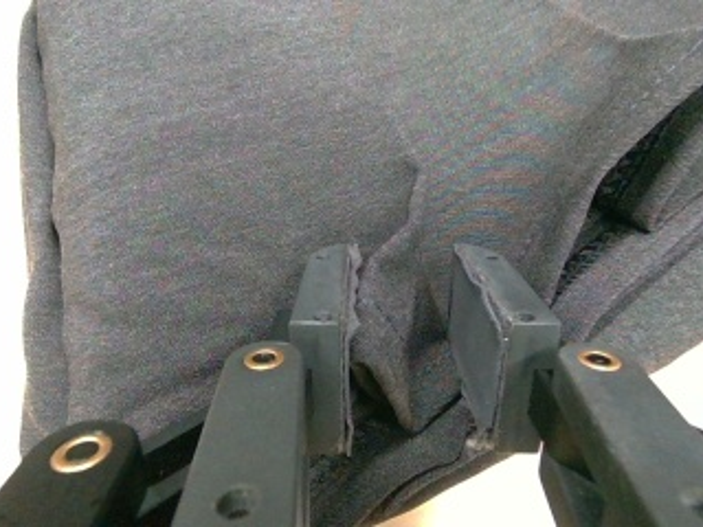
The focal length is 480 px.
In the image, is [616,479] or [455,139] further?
[455,139]

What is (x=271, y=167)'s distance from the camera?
162mm

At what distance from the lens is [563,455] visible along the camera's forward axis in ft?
0.22

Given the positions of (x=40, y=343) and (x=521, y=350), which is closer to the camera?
(x=521, y=350)

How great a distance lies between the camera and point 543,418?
0.240ft

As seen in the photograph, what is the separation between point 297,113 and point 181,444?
5.04 inches

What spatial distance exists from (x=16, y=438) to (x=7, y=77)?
149 millimetres

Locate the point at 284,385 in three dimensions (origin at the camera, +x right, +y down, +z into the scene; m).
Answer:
(-0.009, 0.017, 0.066)

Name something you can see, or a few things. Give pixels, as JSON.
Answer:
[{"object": "garment", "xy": [359, 174]}]

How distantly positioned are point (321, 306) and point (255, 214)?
7.9 centimetres

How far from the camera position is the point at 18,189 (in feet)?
0.56

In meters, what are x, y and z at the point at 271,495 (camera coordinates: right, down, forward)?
(-0.008, 0.024, 0.049)

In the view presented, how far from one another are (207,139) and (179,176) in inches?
0.71

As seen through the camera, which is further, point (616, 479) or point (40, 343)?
point (40, 343)

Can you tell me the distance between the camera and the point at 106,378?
0.12m

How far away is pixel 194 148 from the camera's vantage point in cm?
16.0

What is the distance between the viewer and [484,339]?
0.09 metres

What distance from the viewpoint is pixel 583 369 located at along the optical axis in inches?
2.67
